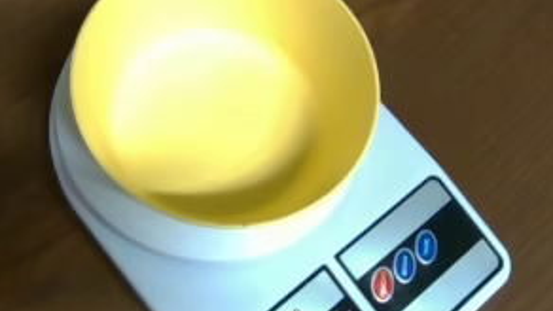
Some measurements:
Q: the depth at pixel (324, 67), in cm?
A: That's 27.8 centimetres.
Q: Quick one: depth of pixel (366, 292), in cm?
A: Around 28.5 centimetres.
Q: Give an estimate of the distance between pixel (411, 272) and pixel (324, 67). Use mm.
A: They're about 103 millimetres apart.
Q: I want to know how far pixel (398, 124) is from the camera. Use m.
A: It's roughly 0.318 metres from the lens.
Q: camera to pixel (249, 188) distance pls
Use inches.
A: 10.5 inches or so.
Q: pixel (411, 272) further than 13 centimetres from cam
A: yes
